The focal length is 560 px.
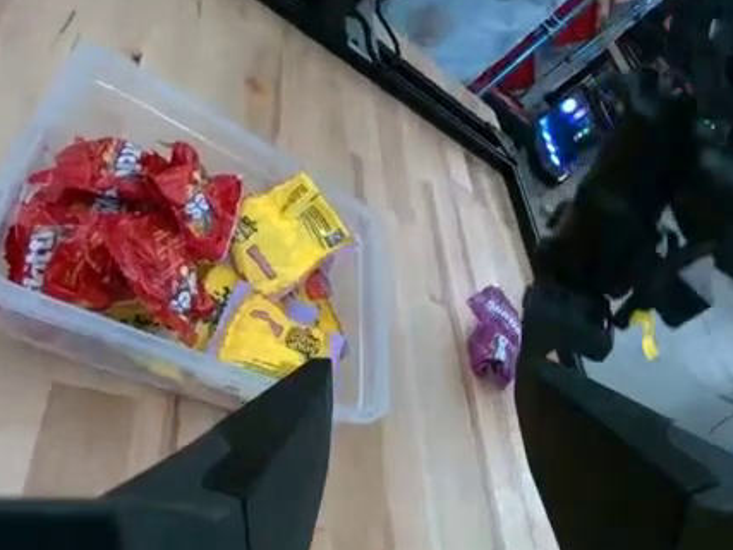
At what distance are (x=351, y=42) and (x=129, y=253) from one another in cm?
48.9

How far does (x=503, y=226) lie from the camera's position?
0.761 m

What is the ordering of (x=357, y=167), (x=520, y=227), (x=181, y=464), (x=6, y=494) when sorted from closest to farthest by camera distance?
(x=181, y=464)
(x=6, y=494)
(x=357, y=167)
(x=520, y=227)

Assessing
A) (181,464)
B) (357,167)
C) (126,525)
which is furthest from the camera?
(357,167)

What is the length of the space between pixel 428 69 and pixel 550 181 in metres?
2.818

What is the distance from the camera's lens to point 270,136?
0.514 meters

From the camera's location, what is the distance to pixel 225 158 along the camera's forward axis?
1.465ft

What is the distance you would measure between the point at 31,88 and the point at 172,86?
90 millimetres

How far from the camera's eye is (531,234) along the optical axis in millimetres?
794

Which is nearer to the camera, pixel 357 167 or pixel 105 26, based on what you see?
pixel 105 26

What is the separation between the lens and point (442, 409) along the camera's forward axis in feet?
1.568

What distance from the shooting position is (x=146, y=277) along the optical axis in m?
0.278

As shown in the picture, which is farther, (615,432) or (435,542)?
(435,542)

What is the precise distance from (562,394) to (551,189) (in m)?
3.586

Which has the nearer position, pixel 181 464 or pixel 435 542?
pixel 181 464

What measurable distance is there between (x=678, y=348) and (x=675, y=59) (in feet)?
11.941

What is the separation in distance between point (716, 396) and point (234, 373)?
12.910 ft

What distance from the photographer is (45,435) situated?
0.883 ft

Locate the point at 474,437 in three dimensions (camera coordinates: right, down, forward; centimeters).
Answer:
(9.5, 14.2, 48.7)

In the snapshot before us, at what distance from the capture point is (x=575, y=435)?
0.081 m

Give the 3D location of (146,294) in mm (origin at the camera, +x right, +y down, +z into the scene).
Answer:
(-106, 10, 272)

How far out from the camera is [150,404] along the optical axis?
1.021ft

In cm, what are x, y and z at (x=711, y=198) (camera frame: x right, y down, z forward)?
(19.5, -4.3, 31.2)
